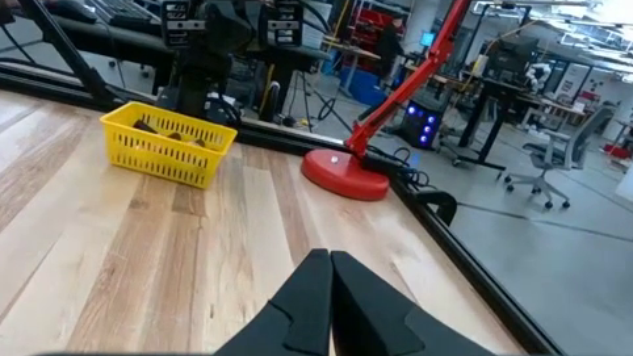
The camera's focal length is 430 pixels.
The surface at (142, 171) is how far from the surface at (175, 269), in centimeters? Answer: 20.3 centimeters.
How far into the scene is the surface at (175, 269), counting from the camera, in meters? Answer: 0.367 meters.
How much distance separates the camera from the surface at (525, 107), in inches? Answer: 193.7 inches.
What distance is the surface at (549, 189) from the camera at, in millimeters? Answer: 4506 millimeters.
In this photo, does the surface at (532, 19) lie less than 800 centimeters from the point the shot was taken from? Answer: Yes.
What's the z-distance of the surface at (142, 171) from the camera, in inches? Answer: 20.6 inches.
